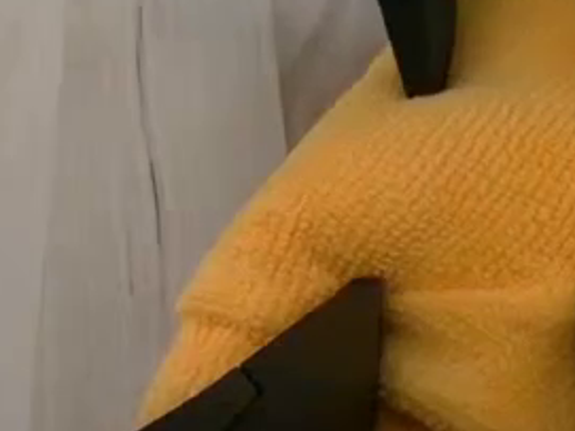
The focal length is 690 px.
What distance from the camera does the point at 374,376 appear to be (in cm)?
9.7

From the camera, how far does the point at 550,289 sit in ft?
0.31

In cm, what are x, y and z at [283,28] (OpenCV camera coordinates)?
(0.0, -3.7, 13.8)

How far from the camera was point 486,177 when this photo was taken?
0.318 ft

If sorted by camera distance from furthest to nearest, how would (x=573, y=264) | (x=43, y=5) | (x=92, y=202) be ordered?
(x=43, y=5) → (x=92, y=202) → (x=573, y=264)

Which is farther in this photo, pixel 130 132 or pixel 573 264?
pixel 130 132

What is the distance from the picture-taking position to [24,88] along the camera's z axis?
5.52 inches

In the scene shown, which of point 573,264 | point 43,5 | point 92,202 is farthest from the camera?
point 43,5

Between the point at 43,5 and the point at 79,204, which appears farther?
the point at 43,5

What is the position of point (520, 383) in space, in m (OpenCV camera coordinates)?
(0.032, 0.024, 0.093)

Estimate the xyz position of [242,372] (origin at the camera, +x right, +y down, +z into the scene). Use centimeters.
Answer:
(-0.4, 1.7, 7.6)

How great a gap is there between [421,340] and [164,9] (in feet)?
0.28

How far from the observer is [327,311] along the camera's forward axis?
9.3cm

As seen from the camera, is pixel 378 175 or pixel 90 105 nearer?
pixel 378 175

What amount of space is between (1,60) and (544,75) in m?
0.10

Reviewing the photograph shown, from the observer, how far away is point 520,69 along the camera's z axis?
0.10 metres

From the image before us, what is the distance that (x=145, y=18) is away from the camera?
14.4 cm

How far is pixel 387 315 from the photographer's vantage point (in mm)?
101

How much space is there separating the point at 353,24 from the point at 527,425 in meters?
0.08

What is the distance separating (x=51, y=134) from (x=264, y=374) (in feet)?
0.26

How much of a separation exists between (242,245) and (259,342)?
1.4 centimetres

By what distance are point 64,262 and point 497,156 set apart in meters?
0.07

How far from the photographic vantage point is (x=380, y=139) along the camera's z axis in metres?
0.10
